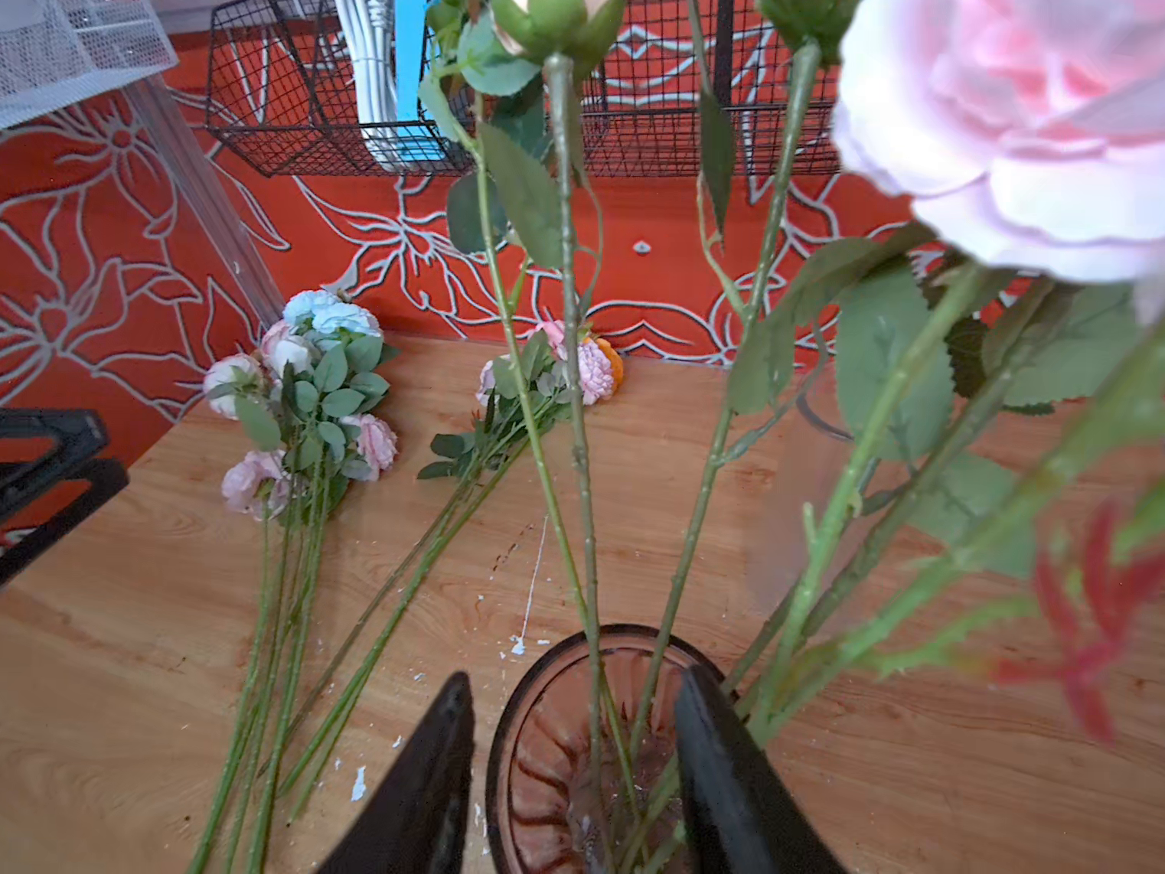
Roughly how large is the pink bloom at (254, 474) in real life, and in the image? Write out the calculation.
Physical span ≈ 6.9 cm
Opposite edges: (254, 451), (256, 519)
Span in pixels = √((256 − 254)² + (519 − 451)²) = 68 px
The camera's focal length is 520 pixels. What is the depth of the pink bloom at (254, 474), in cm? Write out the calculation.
Distance from the camera = focal length × physical span ÷ span in pixels = 520 × 6.9 ÷ 68 = 52.8 cm
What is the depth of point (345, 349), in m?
0.595
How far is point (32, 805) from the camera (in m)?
0.390
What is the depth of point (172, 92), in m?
0.660
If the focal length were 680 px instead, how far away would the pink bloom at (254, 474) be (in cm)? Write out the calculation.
Distance from the camera = focal length × physical span ÷ span in pixels = 680 × 6.9 ÷ 68 = 69.0 cm
